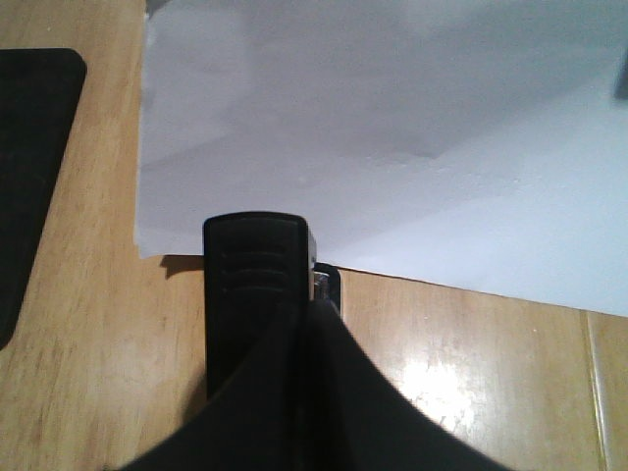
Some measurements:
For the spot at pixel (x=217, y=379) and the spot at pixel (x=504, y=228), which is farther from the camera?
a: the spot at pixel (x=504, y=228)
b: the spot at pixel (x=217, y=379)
a
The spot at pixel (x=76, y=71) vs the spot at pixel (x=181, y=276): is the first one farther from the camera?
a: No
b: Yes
b
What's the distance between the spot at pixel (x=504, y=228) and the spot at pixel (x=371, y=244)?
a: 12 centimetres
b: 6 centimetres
b
